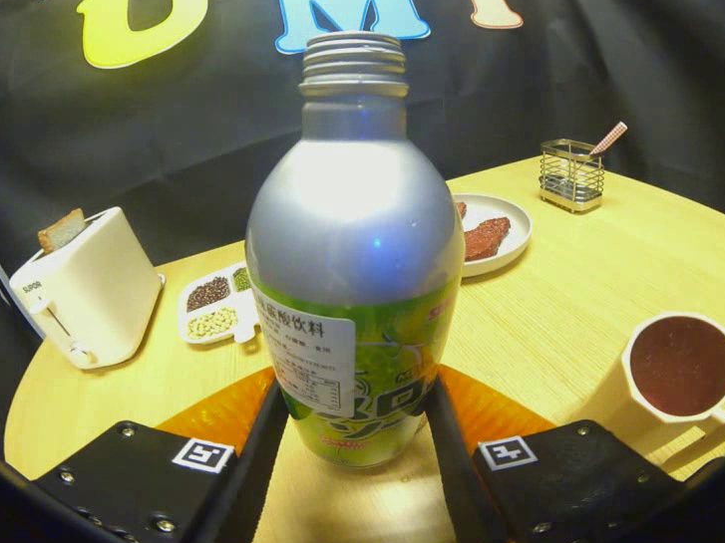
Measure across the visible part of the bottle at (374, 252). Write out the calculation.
True size ≈ 5.7 cm
Edges: (248, 223), (461, 272)
Size in pixels = √((461 − 248)² + (272 − 223)²) = 219 px
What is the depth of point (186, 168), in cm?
51.6
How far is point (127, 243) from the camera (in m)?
0.308
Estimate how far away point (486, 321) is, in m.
0.228
